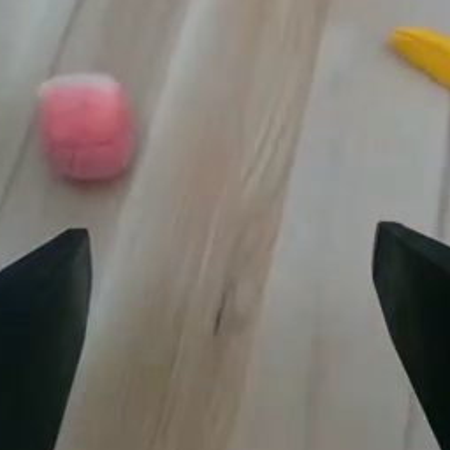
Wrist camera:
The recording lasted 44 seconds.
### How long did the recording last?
The recording lasted 44 seconds.

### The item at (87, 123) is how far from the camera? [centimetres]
14.9 centimetres

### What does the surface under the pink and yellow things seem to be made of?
Wood or wood-look material

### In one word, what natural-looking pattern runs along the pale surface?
Grain

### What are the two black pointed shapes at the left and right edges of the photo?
The gripper's fingers

